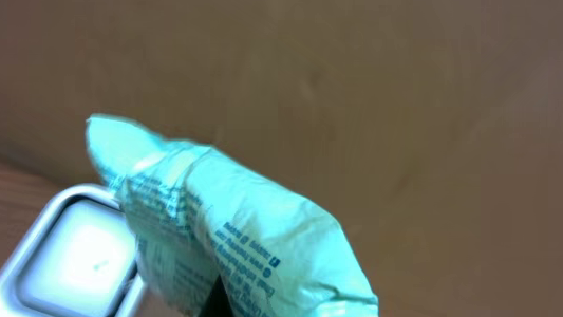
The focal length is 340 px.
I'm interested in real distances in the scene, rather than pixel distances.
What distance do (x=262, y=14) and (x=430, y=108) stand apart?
0.12 m

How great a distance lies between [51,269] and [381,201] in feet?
0.81

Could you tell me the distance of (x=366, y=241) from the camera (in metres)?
0.32

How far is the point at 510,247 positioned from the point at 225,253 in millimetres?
300

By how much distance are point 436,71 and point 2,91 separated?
1.101 feet

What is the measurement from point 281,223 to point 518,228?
27.2 cm

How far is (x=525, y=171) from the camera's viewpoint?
0.759 ft

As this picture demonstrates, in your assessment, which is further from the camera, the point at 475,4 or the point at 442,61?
the point at 442,61

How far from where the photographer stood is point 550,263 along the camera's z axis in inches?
11.52

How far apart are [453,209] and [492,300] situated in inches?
6.10

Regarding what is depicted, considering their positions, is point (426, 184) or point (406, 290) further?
point (406, 290)

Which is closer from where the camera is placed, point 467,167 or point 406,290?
point 467,167

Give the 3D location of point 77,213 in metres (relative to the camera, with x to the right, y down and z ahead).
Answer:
(-0.150, 0.041, 0.248)

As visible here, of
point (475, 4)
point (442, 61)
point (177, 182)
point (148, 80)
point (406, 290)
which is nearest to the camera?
point (177, 182)

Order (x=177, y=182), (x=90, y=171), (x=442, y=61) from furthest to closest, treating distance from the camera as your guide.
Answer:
(x=90, y=171)
(x=442, y=61)
(x=177, y=182)

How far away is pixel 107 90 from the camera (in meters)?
0.26

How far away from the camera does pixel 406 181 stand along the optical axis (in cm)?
25.8

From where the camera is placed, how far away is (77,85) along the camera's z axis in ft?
0.85

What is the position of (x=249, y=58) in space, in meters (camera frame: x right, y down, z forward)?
(-0.020, -0.062, 0.213)

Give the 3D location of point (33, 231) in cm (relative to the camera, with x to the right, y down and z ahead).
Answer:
(-17.5, 5.2, 23.6)

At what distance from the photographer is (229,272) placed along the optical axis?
0.244ft

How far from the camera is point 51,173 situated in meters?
0.34

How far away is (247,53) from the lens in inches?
8.27
